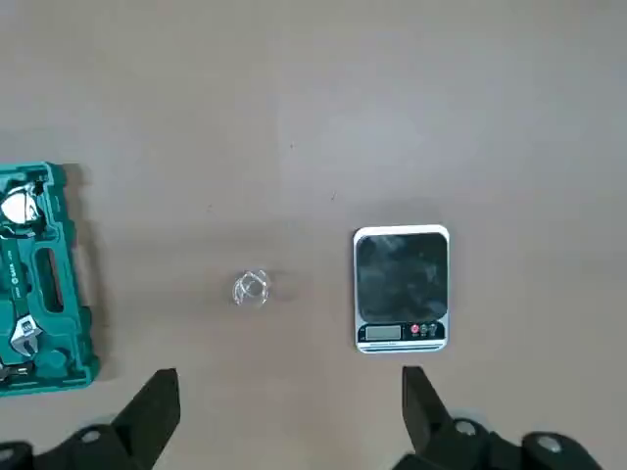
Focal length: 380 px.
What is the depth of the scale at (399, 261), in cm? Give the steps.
Actual size ≈ 20.0 cm
Edge pixels: (401, 226), (401, 351)
Size in pixels = 351 − 226 = 125 px
Distance from the camera = focal length × actual size ÷ size in pixels = 380 × 20.0 ÷ 125 = 60.8 cm
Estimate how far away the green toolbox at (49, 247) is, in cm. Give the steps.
Actual size ≈ 34.9 cm
Edge pixels: (49, 164), (49, 391)
Size in pixels = 391 − 164 = 227 px
Distance from the camera = focal length × actual size ÷ size in pixels = 380 × 34.9 ÷ 227 = 58.4 cm
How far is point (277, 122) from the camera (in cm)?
56.9
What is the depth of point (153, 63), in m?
0.555
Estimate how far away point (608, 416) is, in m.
0.640
